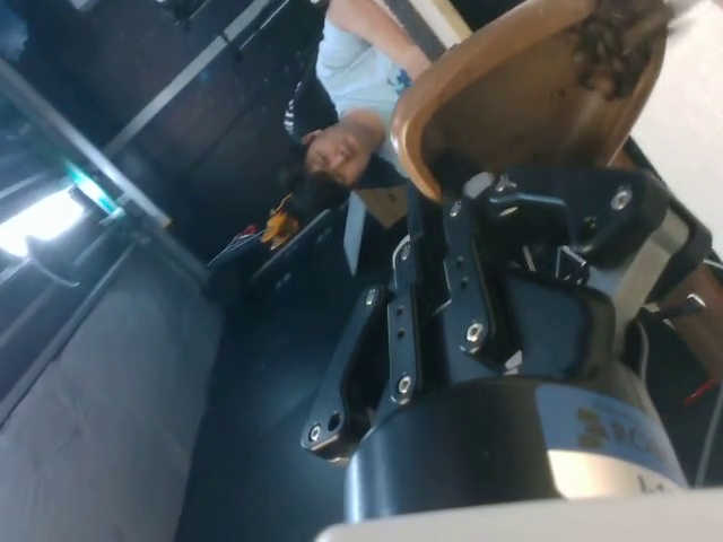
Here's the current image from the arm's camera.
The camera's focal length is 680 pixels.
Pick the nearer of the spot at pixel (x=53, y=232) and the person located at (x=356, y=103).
Pretty sure it's the person located at (x=356, y=103).
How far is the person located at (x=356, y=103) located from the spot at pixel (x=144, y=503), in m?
1.86 m or so.
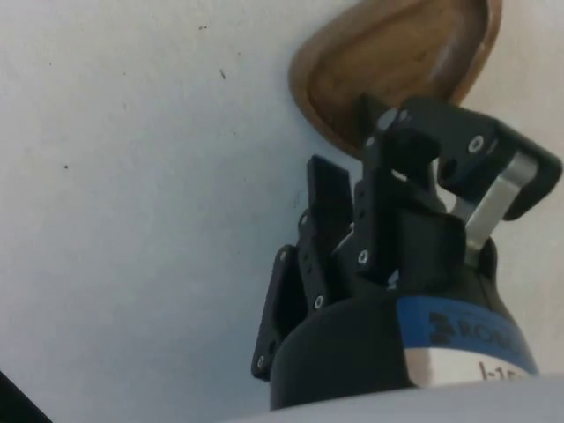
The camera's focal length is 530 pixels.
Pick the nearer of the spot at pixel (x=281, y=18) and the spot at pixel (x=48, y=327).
Pretty sure it's the spot at pixel (x=281, y=18).
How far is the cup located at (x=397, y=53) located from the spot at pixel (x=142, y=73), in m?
0.13 m or so.
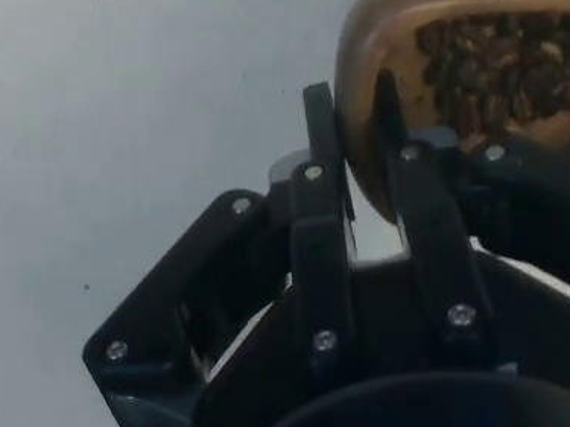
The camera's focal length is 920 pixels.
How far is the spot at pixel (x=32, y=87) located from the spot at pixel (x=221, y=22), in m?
0.10 m or so.
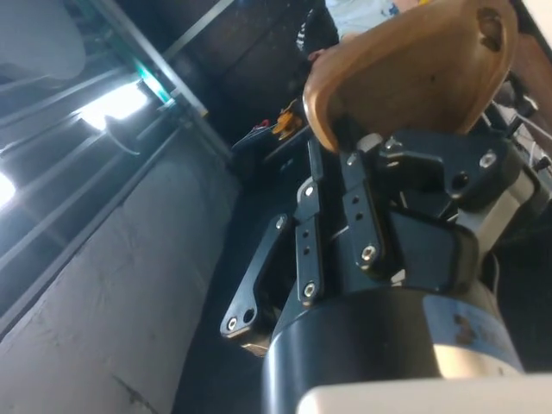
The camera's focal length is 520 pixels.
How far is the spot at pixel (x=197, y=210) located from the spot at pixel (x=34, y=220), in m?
1.60 m or so.
